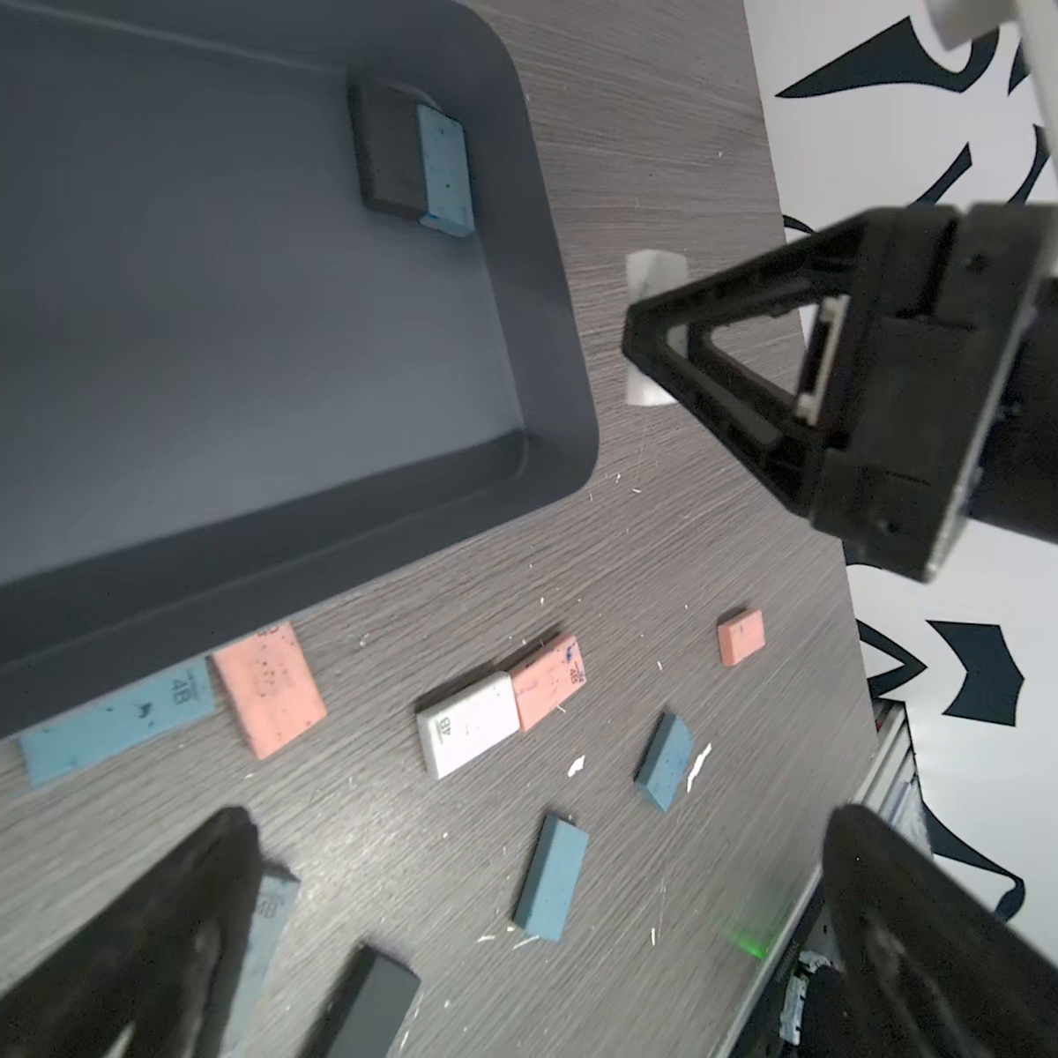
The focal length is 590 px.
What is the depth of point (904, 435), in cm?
11.1
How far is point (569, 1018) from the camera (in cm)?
28.3
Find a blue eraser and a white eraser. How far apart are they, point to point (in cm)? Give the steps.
Blue eraser: at (547, 894), depth ≈ 26.8 cm
White eraser: at (465, 725), depth ≈ 24.4 cm
Gap in the image plane ≈ 8.8 cm
Depth gap = 26.8 - 24.4 = 2.4 cm
Straight-line distance = sqrt(gap in the image plane^2 + depth gap^2) = sqrt(8.8^2 + 2.4^2) = 9.1 cm
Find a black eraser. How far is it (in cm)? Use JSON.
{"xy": [383, 108], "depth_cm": 23.4}
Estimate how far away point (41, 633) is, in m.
0.16
